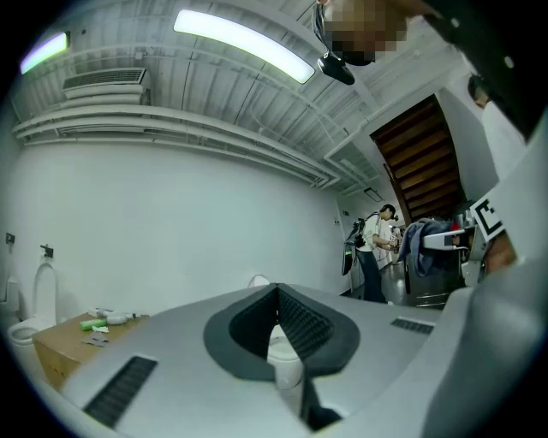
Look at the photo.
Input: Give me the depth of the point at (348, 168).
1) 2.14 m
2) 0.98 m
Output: 1)
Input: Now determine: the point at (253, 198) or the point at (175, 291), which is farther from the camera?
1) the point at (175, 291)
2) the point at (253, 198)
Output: 2)
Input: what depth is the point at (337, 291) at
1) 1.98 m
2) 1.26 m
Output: 1)
